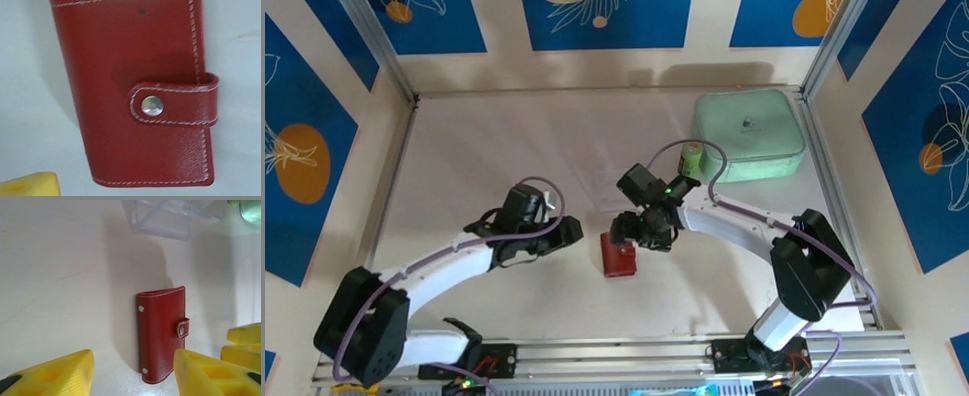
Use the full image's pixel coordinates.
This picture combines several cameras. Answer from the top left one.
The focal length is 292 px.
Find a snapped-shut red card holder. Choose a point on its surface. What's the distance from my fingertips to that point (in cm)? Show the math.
Where the fingertips would meet: at (165, 187), depth: about 9.4 cm
Snapped-shut red card holder: at (136, 83), depth: about 13.6 cm
Ahead = object depth - fingertip depth = 13.6 - 9.4 = 4.2 cm
Right of the fingertips: about -1.3 cm
Down from the fingertips: about -3.3 cm
Straight-line distance = sqrt(ahead^2 + right^2 + down^2) = sqrt(4.2^2 + (-1.3)^2 + (-3.3)^2) = 5.5 cm
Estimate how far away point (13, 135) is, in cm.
20.7
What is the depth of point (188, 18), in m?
0.123
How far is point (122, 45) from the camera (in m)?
0.132
